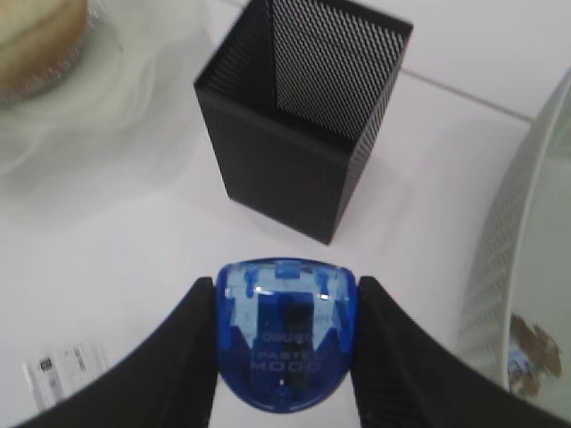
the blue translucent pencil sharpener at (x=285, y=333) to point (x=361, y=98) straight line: 16.1 cm
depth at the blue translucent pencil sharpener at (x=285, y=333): 10.4 cm
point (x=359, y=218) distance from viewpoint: 27.0 cm
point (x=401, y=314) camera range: 9.5 cm
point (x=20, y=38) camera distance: 25.7 cm
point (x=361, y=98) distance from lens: 23.5 cm
